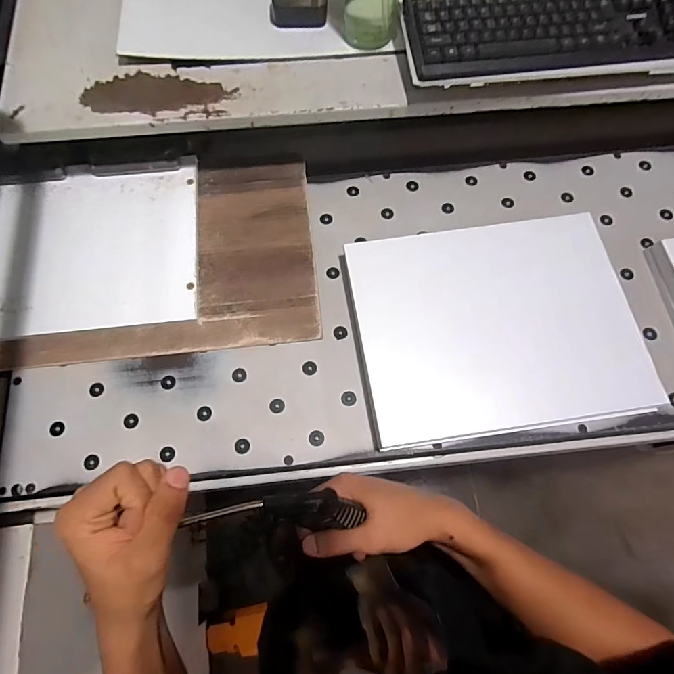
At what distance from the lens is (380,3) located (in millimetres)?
607

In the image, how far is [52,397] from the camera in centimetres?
56.3

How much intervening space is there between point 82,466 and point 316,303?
388 millimetres

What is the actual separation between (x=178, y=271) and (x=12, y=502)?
0.377 metres

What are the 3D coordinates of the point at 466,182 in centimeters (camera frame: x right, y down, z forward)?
(21.4, -25.4, 71.8)

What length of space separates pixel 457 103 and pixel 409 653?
66.1cm

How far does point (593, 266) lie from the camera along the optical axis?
603mm

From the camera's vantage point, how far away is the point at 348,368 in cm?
59.3

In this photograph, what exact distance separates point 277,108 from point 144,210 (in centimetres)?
25.3

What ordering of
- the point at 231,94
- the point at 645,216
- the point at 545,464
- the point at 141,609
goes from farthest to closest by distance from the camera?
the point at 545,464 → the point at 645,216 → the point at 231,94 → the point at 141,609

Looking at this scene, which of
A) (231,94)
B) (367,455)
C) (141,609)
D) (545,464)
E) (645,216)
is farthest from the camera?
(545,464)

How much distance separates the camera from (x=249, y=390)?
57.7 cm

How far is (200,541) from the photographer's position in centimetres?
123.7

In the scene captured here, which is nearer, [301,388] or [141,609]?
[141,609]

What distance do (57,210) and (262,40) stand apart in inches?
15.87

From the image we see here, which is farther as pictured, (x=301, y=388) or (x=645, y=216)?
(x=645, y=216)

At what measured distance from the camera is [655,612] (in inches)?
52.54

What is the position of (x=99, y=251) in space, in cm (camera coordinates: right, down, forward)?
(-35.6, -12.6, 62.3)

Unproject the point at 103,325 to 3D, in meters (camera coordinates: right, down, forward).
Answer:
(-0.338, -0.015, 0.595)

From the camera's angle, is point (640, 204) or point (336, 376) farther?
point (640, 204)

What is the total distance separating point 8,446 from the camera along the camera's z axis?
1.792 feet

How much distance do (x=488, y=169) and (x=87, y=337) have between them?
2.246 ft

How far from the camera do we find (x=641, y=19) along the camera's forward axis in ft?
2.024
